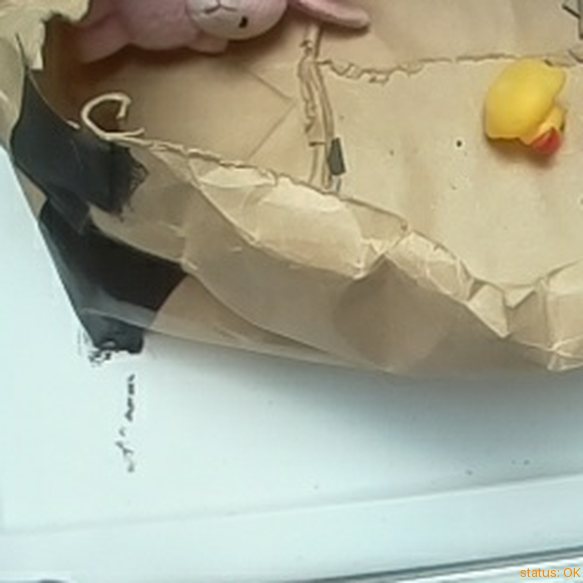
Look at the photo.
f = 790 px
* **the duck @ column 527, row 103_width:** 2.9 cm.
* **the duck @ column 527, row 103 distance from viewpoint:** 27.8 cm.
